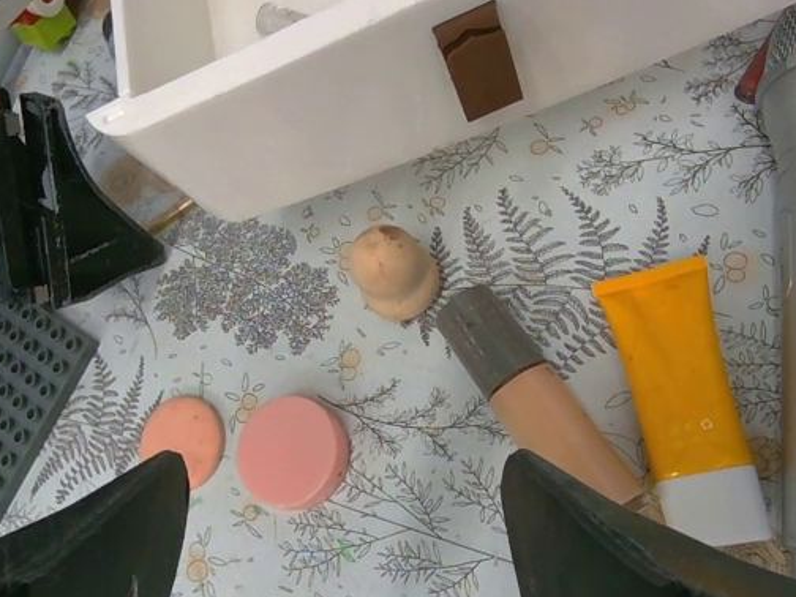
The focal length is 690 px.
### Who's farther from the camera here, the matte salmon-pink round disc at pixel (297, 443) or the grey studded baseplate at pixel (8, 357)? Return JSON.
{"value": "grey studded baseplate"}

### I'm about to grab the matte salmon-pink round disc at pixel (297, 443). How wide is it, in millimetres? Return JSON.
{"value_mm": 56}

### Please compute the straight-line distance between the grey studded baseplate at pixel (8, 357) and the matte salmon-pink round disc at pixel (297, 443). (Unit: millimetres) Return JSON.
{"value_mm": 222}

